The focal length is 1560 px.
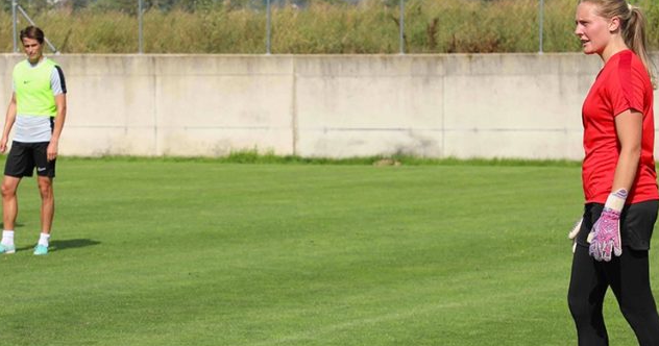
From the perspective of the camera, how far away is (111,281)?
12.8 metres

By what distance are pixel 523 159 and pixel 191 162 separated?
6.65 m

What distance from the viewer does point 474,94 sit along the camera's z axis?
103ft

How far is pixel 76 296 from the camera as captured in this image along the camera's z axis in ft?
39.2

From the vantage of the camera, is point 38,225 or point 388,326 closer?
point 388,326

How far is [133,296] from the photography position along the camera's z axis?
1195 centimetres

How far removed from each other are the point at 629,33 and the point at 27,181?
18401 millimetres

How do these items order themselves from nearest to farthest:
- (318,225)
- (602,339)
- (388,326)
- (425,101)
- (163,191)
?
(602,339), (388,326), (318,225), (163,191), (425,101)

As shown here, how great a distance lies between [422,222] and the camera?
1786 cm

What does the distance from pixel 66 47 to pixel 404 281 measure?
2436 cm

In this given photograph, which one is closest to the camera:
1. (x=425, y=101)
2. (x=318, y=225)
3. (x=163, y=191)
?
(x=318, y=225)

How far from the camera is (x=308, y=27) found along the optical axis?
35.6 metres

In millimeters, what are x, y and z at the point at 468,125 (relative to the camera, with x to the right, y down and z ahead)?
(2780, -947, 31244)

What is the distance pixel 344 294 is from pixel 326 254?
257cm

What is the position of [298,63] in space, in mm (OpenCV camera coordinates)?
(-632, -2257, 32042)

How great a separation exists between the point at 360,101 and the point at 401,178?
624cm

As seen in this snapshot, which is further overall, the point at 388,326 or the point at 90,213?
the point at 90,213

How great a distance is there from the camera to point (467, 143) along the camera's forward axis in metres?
31.3

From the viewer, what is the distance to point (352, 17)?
35842 millimetres

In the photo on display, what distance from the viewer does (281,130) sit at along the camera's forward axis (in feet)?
105

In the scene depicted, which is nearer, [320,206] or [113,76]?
[320,206]

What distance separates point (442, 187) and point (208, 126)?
9711 mm

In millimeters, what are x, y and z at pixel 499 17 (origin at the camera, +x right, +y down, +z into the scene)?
(3711, -3394, 34123)
